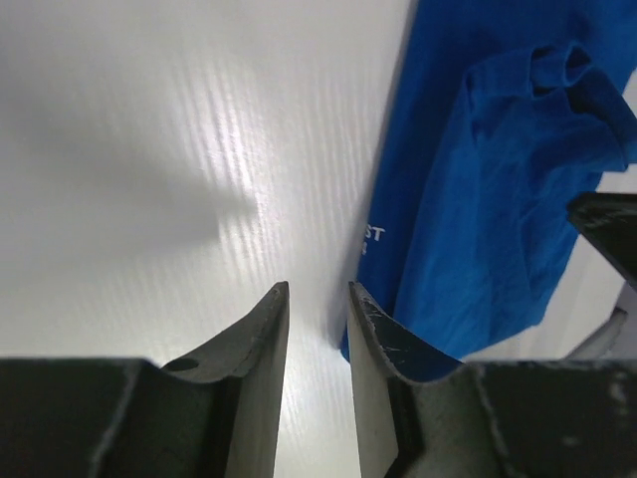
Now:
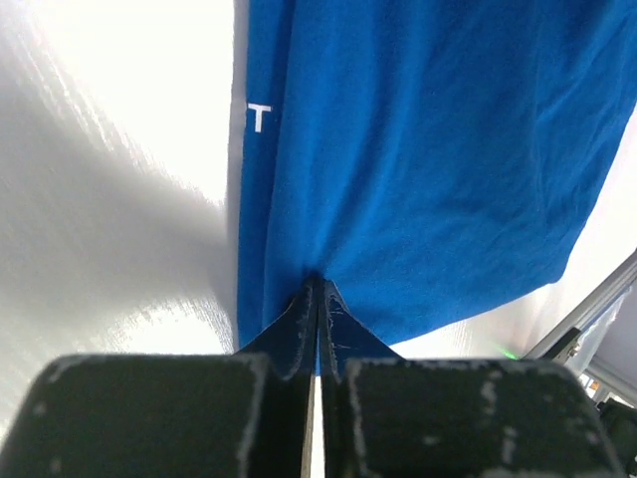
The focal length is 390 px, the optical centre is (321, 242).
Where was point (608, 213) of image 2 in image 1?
[577, 286]
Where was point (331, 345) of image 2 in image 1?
on the gripper
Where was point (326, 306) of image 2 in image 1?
on the gripper
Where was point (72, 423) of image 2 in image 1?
on the gripper
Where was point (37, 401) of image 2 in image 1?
on the gripper
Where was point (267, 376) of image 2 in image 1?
on the gripper
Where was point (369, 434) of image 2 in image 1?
on the gripper
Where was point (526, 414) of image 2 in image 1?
on the gripper
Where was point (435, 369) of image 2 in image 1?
on the gripper
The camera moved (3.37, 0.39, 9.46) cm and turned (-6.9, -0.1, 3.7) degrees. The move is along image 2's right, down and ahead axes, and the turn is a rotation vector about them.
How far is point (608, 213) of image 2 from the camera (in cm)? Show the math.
Same point in image 1: (577, 286)
Lens distortion: small
Corrected for the turn = (577, 286) rotated by (6.9, 0.1, -3.7) degrees = (578, 222)
Parallax in x = 578 − 608 = -30 px
Pixels from centre = 578 − 321 = 257 px
Depth = (focal length × move right − pixels from centre × move ahead) ÷ parallax = (390 × 3.37 − 257 × 9.46) ÷ (-30) = (1314.3 − 2431.22) ÷ (-30) = -1116.92 ÷ (-30) = 37.2 cm
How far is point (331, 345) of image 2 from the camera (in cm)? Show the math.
Same point in image 1: it moves with the camera, so can't triangulate
Depth ≈ 8.6 cm
